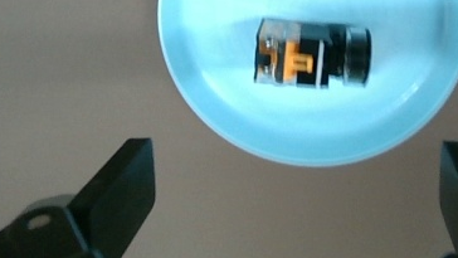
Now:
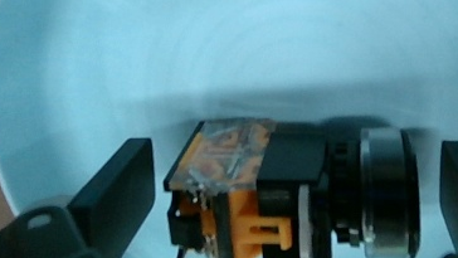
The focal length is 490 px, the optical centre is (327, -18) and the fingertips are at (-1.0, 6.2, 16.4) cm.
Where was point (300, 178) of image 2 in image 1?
[320, 38]
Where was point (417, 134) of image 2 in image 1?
[372, 35]
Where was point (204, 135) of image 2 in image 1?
[267, 23]
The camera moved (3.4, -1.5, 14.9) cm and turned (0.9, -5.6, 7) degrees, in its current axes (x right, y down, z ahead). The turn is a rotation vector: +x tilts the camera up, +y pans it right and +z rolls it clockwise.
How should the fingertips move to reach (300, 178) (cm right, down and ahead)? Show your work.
In image 1: (320, 38)
Lens distortion: small
With the camera's turn undone = (320, 38) rotated by (-0.9, 5.6, -7) degrees = (375, 44)
Parallax in y = 44 - 178 = -134 px
Pixels from centre = 44 - (-18) = 62 px
Depth = (focal length * move down - pixels from centre * move ahead) / parallax = (490 * (-1.5) - 62 * 14.9) / (-134) = (-735 - 923.8) / (-134) = -1658.8 / (-134) = 12.4 cm
Right of the camera = (x - centre x) * depth / focal length = (300 - 327) * 12.4 / 490 = -0.7 cm
Down from the camera = (y - centre y) * depth / focal length = (178 - (-18)) * 12.4 / 490 = 5.0 cm
From the fingertips = (right, down, depth) - fingertips = (-0.7, 5.0, 12.4) - (-1.0, 6.2, 16.4) = (0.3, -1.2, -4.0) cm
Between the fingers? maybe
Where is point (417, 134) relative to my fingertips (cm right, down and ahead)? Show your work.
In image 1: (372, 35)
Lens distortion: small
With the camera's turn undone = (372, 35) rotated by (-0.9, 5.6, -7) degrees = (428, 35)
Parallax in y = 35 - 134 = -99 px
Pixels from centre = 35 - (-18) = 53 px
Depth = (focal length * move down - pixels from centre * move ahead) / parallax = (490 * (-1.5) - 53 * 14.9) / (-99) = (-735 - 789.7) / (-99) = -1524.7 / (-99) = 15.4 cm
Right of the camera = (x - centre x) * depth / focal length = (417 - 327) * 15.4 / 490 = 2.8 cm
Down from the camera = (y - centre y) * depth / focal length = (134 - (-18)) * 15.4 / 490 = 4.8 cm
From the fingertips = (right, down, depth) - fingertips = (2.8, 4.8, 15.4) - (-1.0, 6.2, 16.4) = (3.8, -1.4, -1.0) cm
Between the fingers? maybe
